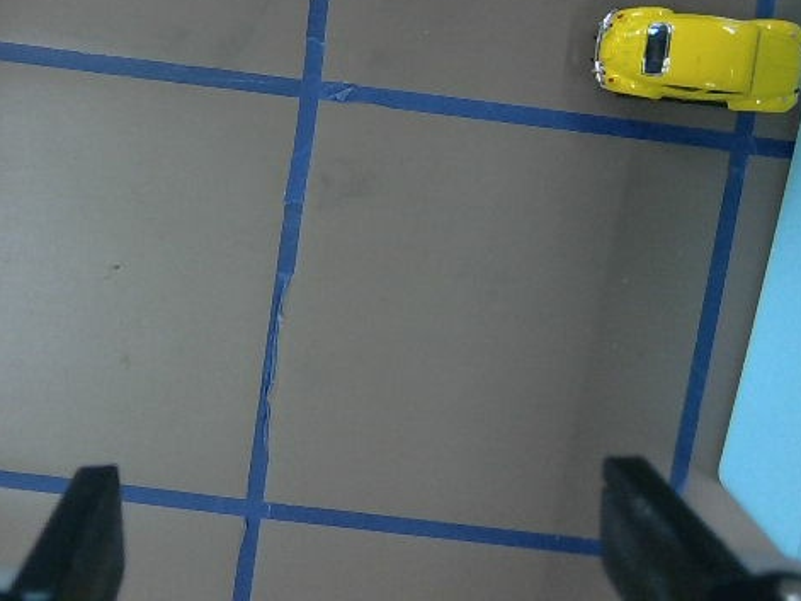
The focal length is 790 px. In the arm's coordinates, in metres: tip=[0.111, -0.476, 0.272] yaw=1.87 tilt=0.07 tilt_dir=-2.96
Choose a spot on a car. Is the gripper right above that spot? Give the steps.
Car: pixel (655, 51)
Where the gripper would land: (317, 275)
Error right in the picture ≈ 0.172 m
Error up in the picture ≈ 0.114 m
Picture right, in the arm's axes = (cos(yaw), sin(yaw)) = (cos(1.87), sin(1.87)) = (-0.295, 0.956)
Picture up, in the arm's axes = (-sin(yaw), cos(yaw)) = (-0.956, -0.295)
Move = error right × picture right + error up × picture up = 0.172 × (-0.295, 0.956) + 0.114 × (-0.956, -0.295) = (-0.160, 0.131) m
Target = tip + move = (0.111, -0.476) + (-0.160, 0.131) = (-0.049, -0.345) m
Distance to move = √((-0.160)² + 0.131²) = 0.207 m
Lined up (within 0.02 m)? 0.207 ≥ 0.02, so no
